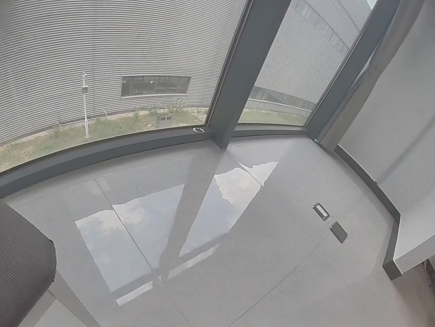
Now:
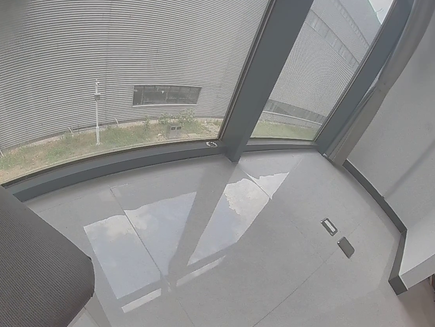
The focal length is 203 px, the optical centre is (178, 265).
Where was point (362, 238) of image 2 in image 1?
[355, 223]
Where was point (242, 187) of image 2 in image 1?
[234, 177]
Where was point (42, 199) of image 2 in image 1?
[26, 192]
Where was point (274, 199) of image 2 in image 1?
[264, 185]
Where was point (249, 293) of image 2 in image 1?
[240, 281]
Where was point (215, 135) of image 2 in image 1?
[203, 122]
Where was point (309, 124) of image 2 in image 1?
[301, 112]
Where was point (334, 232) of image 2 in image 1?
[326, 217]
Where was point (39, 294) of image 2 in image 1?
out of view
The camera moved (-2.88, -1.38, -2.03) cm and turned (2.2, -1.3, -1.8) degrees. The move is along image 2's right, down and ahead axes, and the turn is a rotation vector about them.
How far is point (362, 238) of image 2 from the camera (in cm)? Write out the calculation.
In image 1: (355, 223)
Lens distortion: too large to triangulate
Depth ≈ 116.3 cm
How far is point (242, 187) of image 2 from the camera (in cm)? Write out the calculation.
In image 1: (234, 177)
Lens distortion: too large to triangulate
Depth ≈ 104.7 cm
